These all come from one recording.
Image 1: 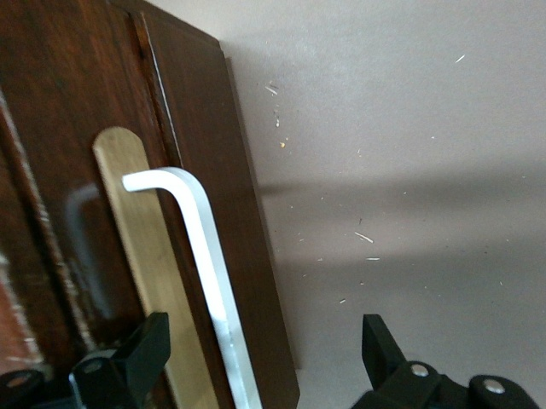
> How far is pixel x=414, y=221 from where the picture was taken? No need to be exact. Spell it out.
two hundred sixty-eight millimetres
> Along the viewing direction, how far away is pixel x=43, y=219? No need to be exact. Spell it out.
one hundred nine millimetres
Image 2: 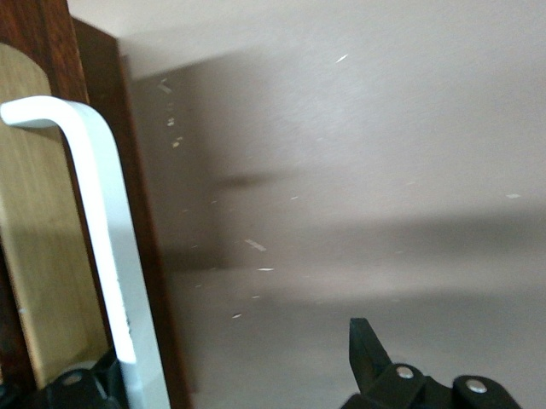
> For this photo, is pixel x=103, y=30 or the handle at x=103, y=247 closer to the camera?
the handle at x=103, y=247
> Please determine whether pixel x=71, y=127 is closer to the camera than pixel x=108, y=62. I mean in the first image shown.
yes
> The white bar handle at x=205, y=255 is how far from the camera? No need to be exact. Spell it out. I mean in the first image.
one hundred forty-two millimetres
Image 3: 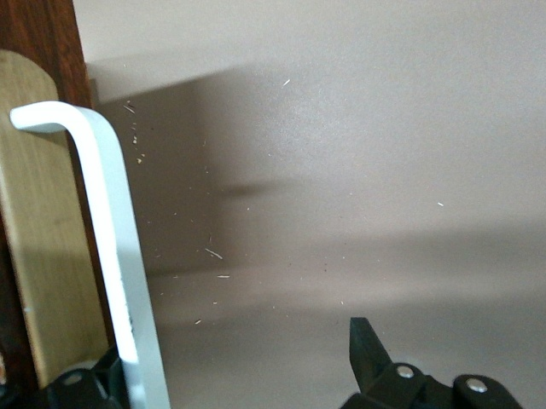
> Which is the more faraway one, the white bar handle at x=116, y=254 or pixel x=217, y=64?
pixel x=217, y=64
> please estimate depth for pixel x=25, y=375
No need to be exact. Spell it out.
one hundred fifteen millimetres
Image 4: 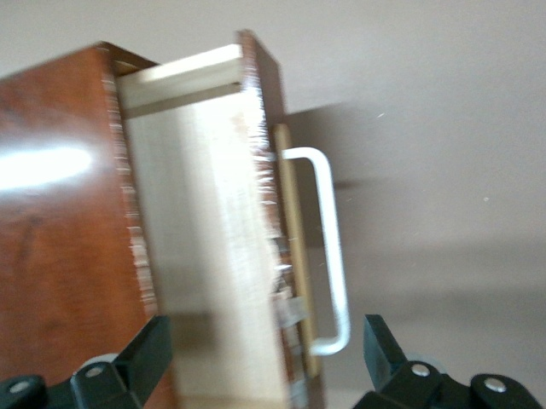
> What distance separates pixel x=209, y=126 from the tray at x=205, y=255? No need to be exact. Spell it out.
one hundred thirteen millimetres
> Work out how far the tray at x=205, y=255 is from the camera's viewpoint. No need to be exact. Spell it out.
two hundred ninety-four millimetres
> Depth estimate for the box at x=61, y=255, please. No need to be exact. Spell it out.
two hundred sixty-six millimetres
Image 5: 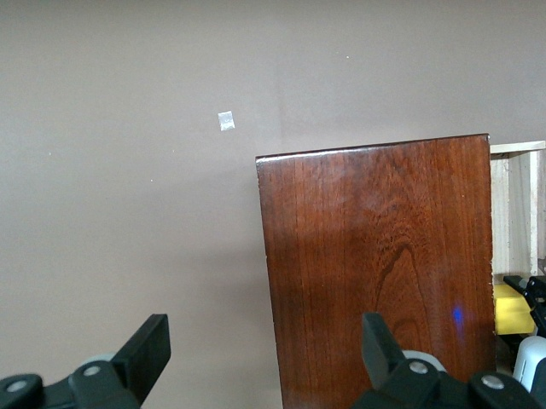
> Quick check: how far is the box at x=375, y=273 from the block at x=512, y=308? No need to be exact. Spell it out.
two hundred eight millimetres
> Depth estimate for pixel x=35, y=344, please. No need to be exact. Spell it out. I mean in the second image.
one hundred thirteen millimetres
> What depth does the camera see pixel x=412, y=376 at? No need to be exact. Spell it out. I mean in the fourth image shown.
one hundred one millimetres
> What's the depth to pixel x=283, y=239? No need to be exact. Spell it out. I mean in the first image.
three hundred three millimetres
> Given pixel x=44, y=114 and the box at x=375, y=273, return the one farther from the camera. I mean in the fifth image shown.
pixel x=44, y=114
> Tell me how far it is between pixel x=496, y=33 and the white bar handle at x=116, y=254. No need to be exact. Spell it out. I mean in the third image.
two hundred fifty-eight millimetres
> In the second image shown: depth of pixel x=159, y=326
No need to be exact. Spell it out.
one hundred forty-three millimetres
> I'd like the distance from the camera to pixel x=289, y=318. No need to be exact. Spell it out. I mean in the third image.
two hundred seventy-three millimetres
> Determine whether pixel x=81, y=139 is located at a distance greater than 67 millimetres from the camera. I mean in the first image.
yes
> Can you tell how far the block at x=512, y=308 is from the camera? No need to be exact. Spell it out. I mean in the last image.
four hundred twenty-six millimetres
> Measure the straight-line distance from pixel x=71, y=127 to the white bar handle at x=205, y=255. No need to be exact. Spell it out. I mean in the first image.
seventy-two millimetres
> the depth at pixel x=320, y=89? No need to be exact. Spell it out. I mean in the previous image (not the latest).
three hundred eighty-nine millimetres
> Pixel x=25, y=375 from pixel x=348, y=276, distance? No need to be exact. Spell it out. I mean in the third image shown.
two hundred two millimetres
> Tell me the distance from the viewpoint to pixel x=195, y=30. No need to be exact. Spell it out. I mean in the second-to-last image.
four hundred thirty-four millimetres
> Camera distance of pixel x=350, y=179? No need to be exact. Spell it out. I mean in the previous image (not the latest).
three hundred ninety-one millimetres
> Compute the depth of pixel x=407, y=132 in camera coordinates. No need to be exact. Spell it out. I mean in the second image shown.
two hundred twenty-one millimetres
